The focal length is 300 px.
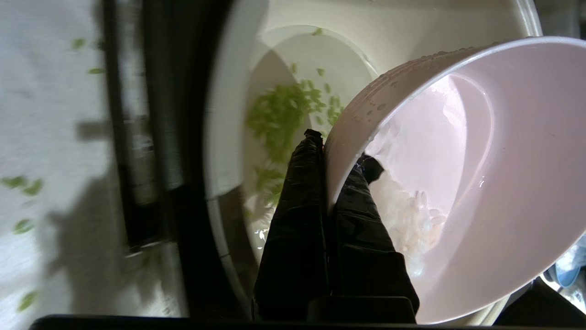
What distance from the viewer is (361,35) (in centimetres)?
26.9

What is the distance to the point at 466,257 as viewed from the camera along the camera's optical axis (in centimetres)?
17.4

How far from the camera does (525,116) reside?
5.79 inches

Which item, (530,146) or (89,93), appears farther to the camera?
(89,93)

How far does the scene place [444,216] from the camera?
0.593 feet

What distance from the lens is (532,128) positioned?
0.486 ft

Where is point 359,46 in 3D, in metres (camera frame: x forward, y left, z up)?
(0.277, -0.061, 0.113)

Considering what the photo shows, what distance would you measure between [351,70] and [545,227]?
0.645 feet

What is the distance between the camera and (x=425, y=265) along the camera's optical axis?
180mm

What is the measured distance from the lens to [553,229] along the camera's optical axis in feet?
0.496

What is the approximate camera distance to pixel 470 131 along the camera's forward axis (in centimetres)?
16.6

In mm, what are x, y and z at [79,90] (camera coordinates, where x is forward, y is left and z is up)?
(204, 145, 54)

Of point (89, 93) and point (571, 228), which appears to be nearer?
point (571, 228)

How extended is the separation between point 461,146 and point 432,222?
1.86 inches

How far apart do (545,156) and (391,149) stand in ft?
0.244

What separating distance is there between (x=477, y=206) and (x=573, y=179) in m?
0.045

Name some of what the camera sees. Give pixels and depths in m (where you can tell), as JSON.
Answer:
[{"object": "pot", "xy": [279, 110]}, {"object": "bowl", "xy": [458, 183], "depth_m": 0.177}]
